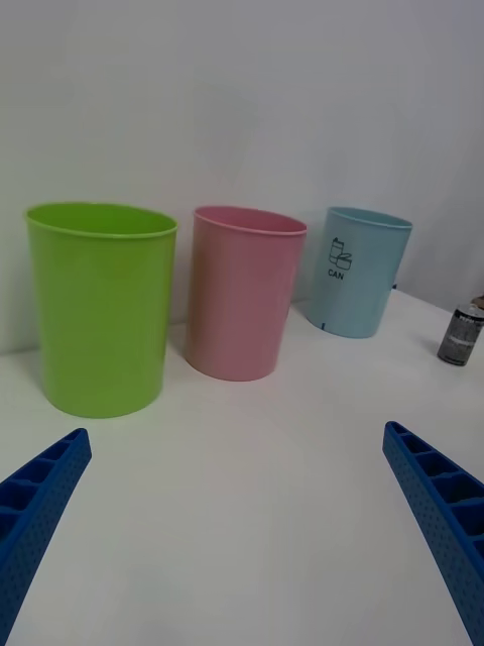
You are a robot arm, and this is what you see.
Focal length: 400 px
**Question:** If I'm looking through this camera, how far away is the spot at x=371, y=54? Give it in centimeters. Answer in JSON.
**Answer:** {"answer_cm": 67.0}

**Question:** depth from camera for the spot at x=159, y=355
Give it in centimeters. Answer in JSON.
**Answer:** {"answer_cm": 45.9}

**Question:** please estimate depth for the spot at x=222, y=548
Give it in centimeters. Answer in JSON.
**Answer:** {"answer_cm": 31.9}

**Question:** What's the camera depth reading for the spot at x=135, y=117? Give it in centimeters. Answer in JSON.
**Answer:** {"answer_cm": 49.3}

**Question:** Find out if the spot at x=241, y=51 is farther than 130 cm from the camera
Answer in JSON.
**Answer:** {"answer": false}

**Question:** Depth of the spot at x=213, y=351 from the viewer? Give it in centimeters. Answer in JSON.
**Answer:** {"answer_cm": 52.4}

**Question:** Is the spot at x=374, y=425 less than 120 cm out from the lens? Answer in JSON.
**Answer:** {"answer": true}

